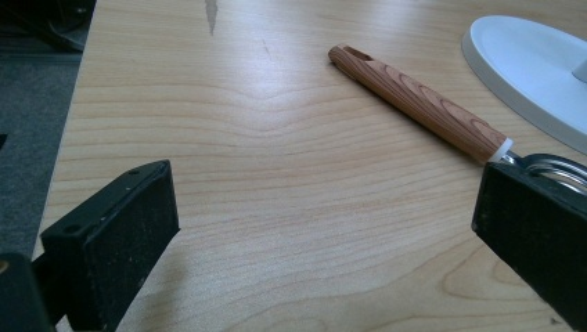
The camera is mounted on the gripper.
Side to side, the width of the wooden-handled scoop located at (440, 115) is about 0.019 m.
The longest measurement of the wooden-handled scoop located at (440, 115) is around 0.121 m.
The wooden-handled scoop located at (440, 115) is at a depth of 0.172 m.
